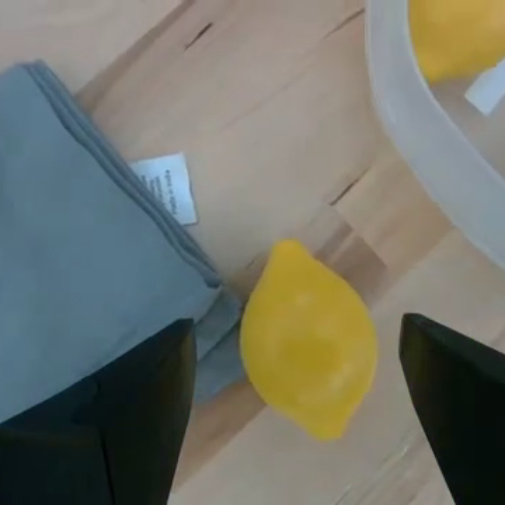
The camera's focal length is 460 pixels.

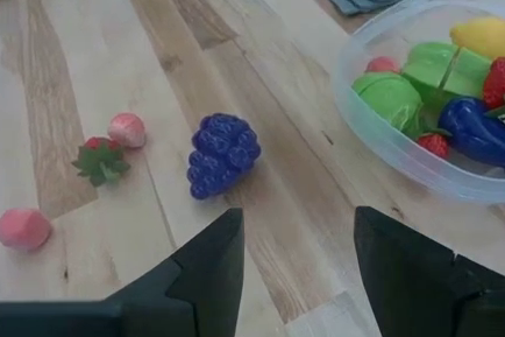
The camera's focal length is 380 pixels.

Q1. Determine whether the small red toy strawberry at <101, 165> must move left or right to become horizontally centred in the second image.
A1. right

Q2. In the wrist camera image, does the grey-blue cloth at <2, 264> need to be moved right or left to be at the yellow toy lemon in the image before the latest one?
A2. right

